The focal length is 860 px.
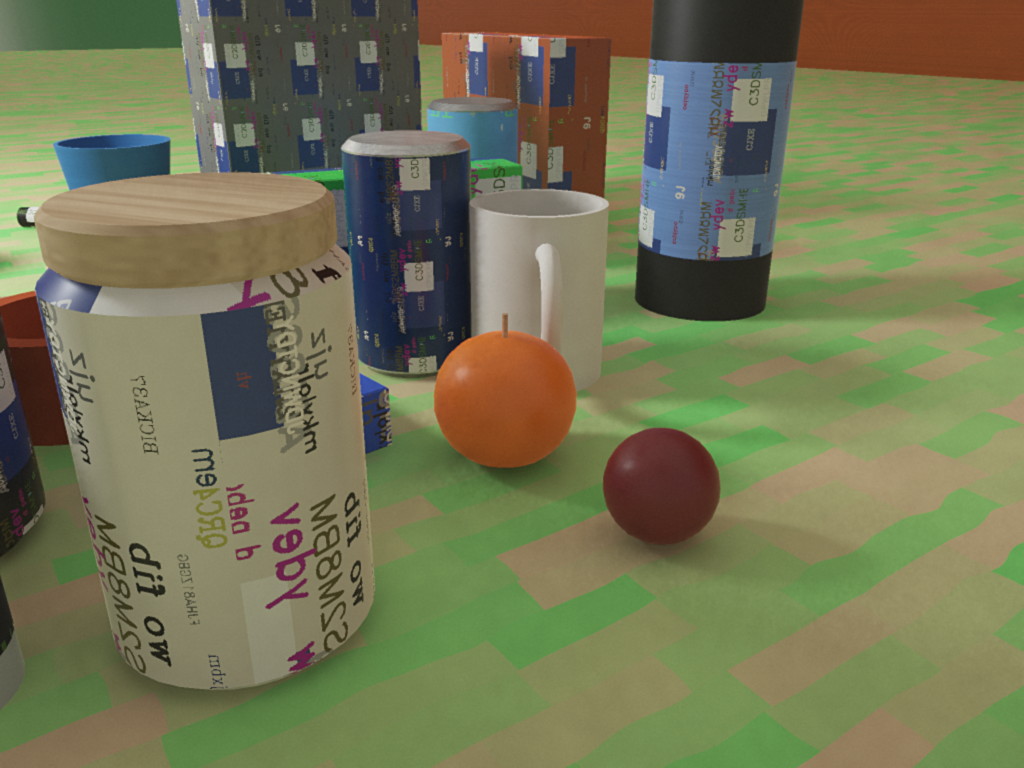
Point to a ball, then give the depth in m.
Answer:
(661, 486), 0.296 m

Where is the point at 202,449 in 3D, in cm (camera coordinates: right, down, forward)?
(-7.7, 1.6, 21.3)

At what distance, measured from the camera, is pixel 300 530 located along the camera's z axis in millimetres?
234

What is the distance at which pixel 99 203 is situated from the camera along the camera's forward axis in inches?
8.56

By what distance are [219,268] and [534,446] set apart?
17.6cm

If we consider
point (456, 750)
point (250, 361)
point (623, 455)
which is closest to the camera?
point (250, 361)

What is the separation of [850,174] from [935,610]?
0.881 m

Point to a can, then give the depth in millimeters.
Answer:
(409,247), 431 millimeters

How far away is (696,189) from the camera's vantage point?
1.706ft

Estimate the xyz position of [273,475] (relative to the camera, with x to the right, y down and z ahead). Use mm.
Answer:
(-62, 24, 224)

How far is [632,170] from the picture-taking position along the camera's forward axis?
107.5 cm

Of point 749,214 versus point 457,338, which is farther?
point 749,214

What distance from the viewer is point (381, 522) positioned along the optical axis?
0.333 m

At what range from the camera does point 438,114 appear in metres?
0.608

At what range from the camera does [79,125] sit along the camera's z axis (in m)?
1.480

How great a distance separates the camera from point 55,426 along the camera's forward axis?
387mm

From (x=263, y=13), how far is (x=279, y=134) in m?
0.083

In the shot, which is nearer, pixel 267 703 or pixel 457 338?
pixel 267 703

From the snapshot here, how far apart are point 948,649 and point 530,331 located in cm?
23.2
